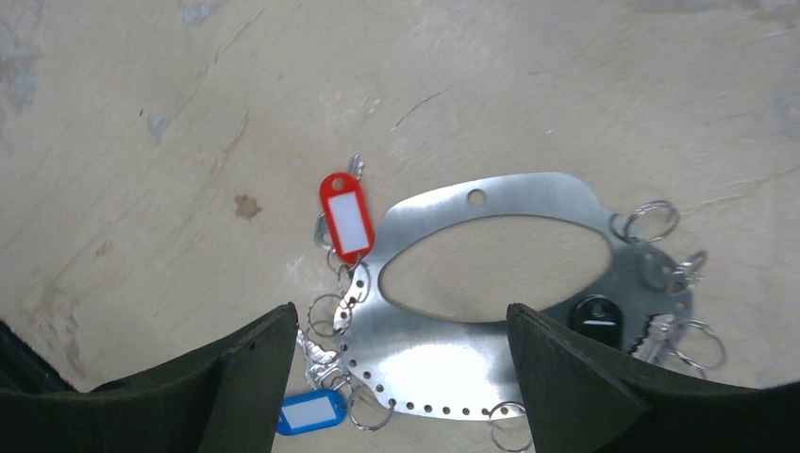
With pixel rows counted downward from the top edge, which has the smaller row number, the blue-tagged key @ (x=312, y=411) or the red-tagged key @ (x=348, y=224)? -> the red-tagged key
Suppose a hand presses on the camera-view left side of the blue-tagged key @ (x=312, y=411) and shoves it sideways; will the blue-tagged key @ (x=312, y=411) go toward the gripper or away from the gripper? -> toward the gripper
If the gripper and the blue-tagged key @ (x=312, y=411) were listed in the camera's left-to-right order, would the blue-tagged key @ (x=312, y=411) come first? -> yes
